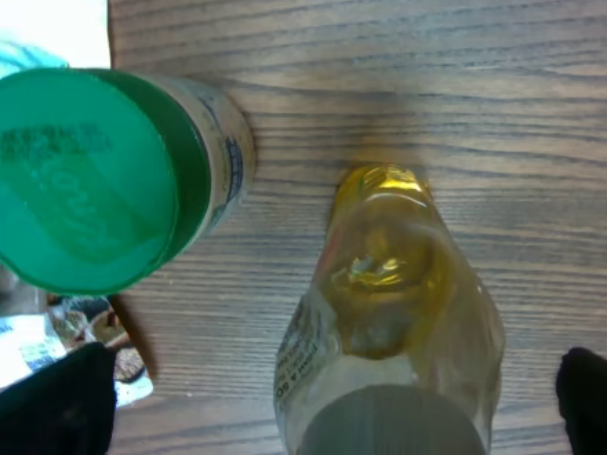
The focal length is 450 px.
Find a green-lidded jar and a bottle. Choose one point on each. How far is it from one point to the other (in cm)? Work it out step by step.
Green-lidded jar: pixel (105, 153), depth ≈ 12.1 cm
Bottle: pixel (389, 357), depth ≈ 7.2 cm
Offset in the image plane ≈ 8.2 cm
Depth offset = 12.1 - 7.2 = 4.9 cm
Total distance = sqrt(offset in the image plane^2 + depth offset^2) = sqrt(8.2^2 + 4.9^2) = 9.6 cm
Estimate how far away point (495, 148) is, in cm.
19.6
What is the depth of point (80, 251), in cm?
12.8
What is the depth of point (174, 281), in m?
0.220
